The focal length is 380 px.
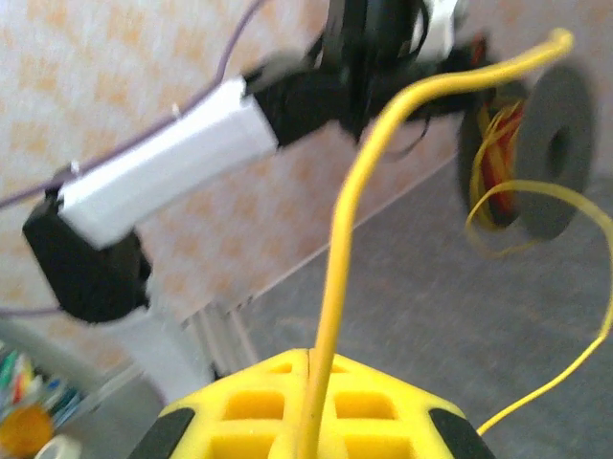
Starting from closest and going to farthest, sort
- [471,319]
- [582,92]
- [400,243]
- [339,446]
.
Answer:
[339,446], [582,92], [471,319], [400,243]

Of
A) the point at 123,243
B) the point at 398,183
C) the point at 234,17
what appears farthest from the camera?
the point at 398,183

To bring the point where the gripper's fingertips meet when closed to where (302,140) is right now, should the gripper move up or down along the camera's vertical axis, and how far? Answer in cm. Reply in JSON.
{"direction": "up", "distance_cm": 10.9}

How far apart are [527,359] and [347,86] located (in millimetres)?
440

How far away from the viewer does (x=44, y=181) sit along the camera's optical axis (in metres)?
0.604

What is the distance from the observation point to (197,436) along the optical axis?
57 mm

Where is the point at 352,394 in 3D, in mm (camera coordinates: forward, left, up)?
(71, -8, -32)

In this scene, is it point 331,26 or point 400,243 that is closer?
point 331,26

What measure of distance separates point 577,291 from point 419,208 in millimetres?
327

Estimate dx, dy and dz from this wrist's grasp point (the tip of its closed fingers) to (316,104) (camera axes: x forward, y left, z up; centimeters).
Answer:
(21.1, -0.5, 13.4)

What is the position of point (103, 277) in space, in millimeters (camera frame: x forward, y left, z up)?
(332, 184, -46)

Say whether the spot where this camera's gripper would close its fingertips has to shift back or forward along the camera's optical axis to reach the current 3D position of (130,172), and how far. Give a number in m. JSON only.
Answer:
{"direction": "forward", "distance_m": 0.208}

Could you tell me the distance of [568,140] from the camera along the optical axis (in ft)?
1.355

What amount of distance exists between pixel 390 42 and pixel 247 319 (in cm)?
60.6

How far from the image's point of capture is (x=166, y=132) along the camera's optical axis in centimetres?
30.6

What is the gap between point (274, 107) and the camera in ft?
0.975

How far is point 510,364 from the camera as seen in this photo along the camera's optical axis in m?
0.503

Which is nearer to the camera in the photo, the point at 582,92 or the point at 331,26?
the point at 331,26

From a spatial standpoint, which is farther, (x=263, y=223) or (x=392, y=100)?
(x=263, y=223)

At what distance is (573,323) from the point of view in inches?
20.03

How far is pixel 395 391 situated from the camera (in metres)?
0.070

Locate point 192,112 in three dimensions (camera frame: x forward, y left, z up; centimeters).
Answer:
(30.9, 9.7, 9.5)

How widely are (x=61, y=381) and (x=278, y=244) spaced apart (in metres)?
0.564

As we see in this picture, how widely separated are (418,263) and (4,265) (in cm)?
72.5

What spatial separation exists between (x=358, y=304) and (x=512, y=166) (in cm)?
38.2

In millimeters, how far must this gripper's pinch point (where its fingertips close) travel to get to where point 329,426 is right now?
34

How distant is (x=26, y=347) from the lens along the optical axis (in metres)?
0.711
